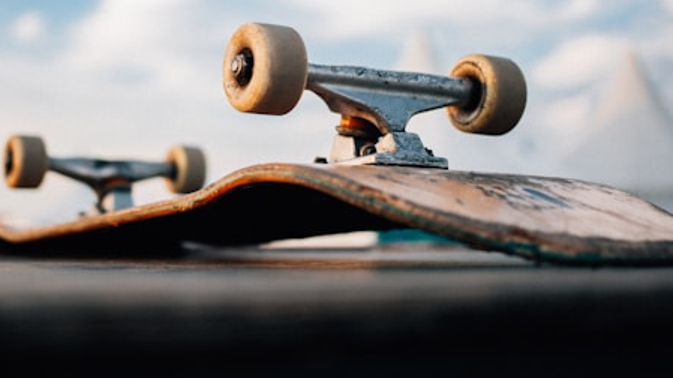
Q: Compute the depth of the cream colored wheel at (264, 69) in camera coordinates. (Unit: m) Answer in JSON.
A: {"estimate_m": 0.744}
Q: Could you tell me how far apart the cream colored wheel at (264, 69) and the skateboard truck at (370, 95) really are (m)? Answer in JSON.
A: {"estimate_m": 0.088}
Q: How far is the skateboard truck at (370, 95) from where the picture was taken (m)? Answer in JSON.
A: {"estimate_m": 0.800}
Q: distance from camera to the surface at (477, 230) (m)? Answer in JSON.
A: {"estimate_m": 0.582}
